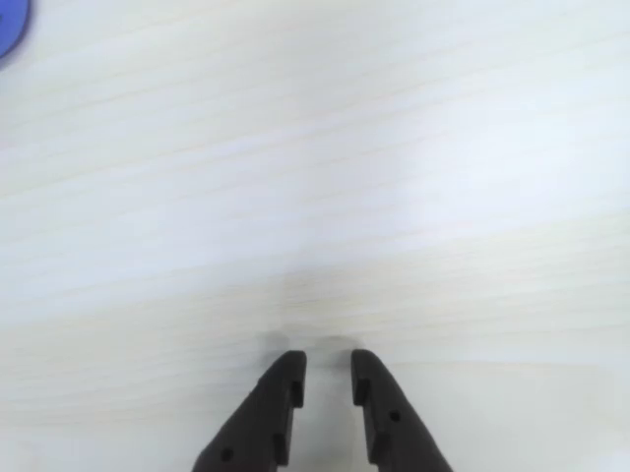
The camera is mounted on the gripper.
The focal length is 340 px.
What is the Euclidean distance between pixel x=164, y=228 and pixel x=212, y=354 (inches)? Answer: Looks like 1.9 inches.
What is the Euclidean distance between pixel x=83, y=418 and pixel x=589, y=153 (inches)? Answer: Looks like 7.8 inches.
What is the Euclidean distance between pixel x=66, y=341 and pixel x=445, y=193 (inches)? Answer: Looks like 5.8 inches.
